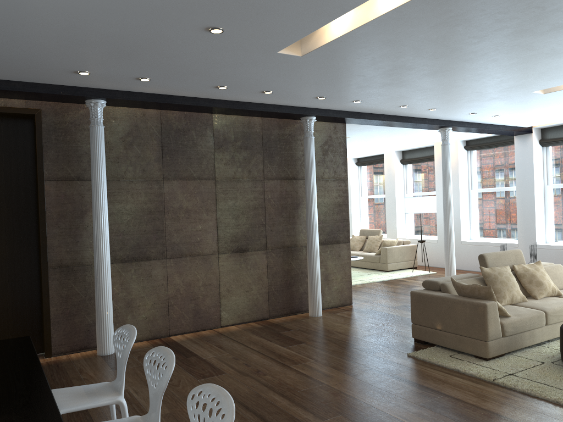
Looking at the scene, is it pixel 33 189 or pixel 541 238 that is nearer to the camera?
pixel 33 189

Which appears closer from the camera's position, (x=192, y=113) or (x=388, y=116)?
(x=192, y=113)

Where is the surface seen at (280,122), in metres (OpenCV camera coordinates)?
(-0.02, -1.30, 7.14)

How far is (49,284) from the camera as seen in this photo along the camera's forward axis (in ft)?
18.1

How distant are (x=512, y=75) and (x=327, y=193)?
3.07 metres

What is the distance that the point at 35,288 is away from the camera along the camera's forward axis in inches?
223

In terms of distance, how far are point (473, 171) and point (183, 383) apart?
9.01 meters

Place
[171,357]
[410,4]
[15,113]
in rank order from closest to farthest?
[171,357], [410,4], [15,113]

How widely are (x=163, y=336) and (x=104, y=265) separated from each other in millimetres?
1278

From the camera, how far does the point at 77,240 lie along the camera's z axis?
5678 mm

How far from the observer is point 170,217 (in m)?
6.26

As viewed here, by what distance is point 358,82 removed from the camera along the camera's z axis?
219 inches

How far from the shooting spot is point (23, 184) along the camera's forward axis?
5.60m

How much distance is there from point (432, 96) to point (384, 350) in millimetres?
3378

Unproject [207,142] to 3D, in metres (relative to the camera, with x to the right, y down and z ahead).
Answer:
(-1.00, -0.92, 6.54)

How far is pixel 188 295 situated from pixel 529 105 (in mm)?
5714

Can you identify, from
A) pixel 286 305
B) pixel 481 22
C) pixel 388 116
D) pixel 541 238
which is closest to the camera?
pixel 481 22

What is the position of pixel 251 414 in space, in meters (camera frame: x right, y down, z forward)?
(-0.23, 1.58, 3.79)

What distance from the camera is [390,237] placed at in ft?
43.3

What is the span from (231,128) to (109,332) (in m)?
3.06

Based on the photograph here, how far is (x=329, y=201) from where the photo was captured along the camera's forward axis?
24.9ft

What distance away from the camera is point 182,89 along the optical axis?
18.4 feet

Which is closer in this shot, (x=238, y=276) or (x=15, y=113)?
(x=15, y=113)
